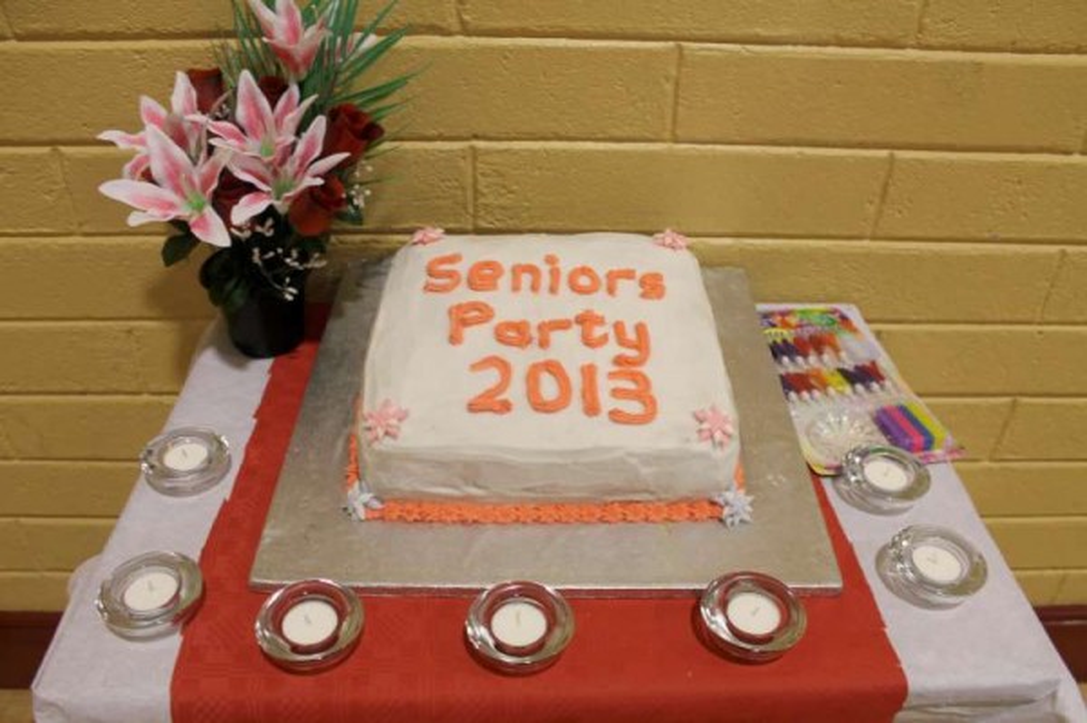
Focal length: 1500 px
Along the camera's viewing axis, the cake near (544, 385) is 44.1 in out.
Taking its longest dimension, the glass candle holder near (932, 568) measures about 3.2 in.
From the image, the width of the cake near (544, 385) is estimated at 10.8 in.
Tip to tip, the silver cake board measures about 15.6 in.
